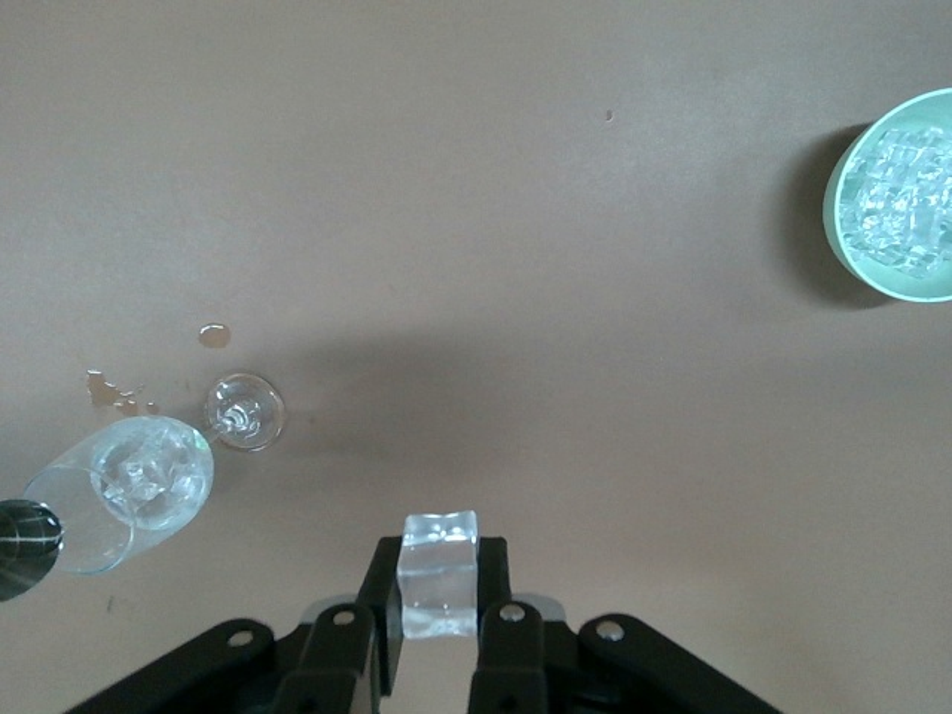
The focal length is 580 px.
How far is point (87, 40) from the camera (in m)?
0.436
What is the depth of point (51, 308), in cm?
48.2
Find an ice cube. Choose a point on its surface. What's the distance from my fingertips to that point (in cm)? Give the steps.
Where the fingertips would meet: at (441, 568), depth: about 16.4 cm
Ice cube: at (441, 571), depth: about 13.8 cm
Ahead = object depth - fingertip depth = 13.8 - 16.4 = -2.6 cm
Right of the fingertips: about 0.2 cm
Down from the fingertips: about -0.9 cm
Distance = sqrt(ahead^2 + right^2 + down^2) = sqrt((-2.6)^2 + 0.2^2 + (-0.9)^2) = 2.8 cm
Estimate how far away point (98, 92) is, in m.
0.443
